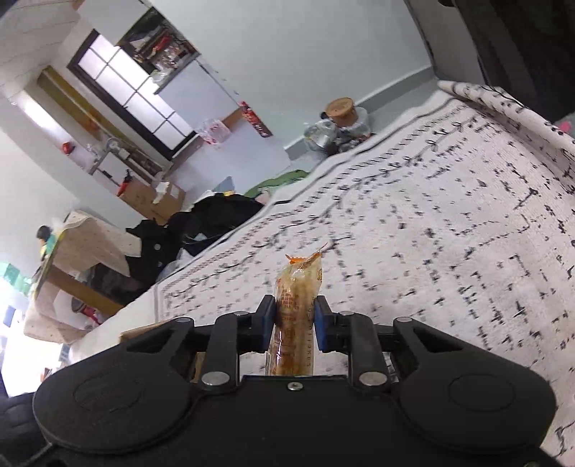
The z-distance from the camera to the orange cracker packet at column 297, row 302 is 13 centimeters.
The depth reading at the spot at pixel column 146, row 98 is 227 centimeters.
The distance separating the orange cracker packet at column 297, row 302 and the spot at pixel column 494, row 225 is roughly 19 centimeters.
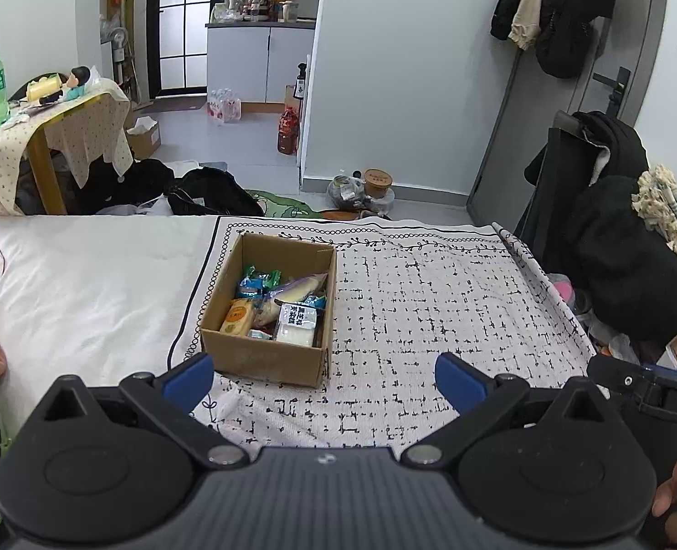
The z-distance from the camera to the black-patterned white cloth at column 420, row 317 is 54 centimeters.
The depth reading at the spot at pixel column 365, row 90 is 130 centimeters.
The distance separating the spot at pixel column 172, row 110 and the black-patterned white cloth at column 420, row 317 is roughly 276 centimeters.
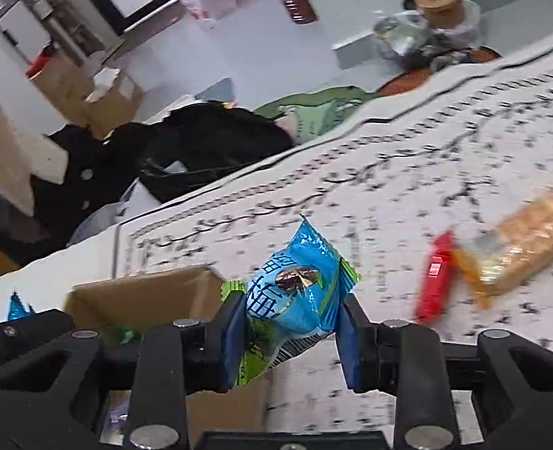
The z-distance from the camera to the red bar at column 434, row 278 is 28 centimeters.
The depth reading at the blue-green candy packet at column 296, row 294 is 13 centimeters.
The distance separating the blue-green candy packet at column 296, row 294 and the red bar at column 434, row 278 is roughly 18 centimeters.
